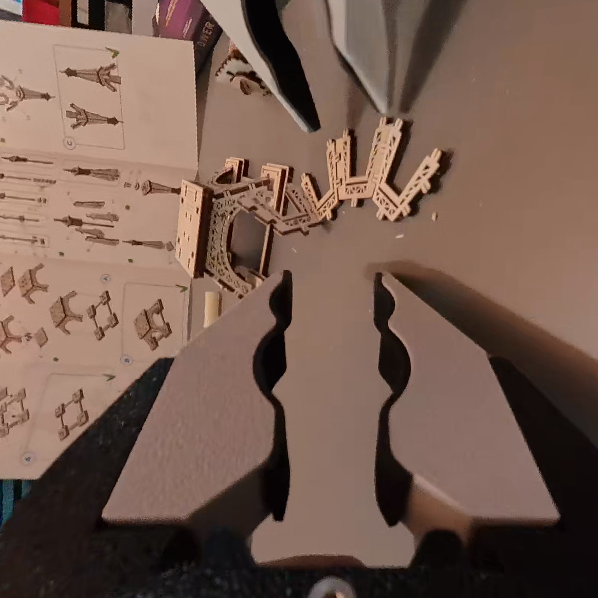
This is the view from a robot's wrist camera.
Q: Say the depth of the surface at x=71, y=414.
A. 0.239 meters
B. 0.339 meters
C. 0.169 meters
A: B
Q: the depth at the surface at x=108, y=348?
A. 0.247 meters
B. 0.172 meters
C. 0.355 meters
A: C
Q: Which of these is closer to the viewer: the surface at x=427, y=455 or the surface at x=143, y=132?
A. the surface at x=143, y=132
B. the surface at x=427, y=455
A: B
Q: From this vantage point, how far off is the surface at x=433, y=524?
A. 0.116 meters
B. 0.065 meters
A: B
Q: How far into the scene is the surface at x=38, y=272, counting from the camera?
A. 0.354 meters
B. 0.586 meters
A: A
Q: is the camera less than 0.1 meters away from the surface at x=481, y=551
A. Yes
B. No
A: A
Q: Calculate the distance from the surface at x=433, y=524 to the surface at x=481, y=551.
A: 0.008 meters
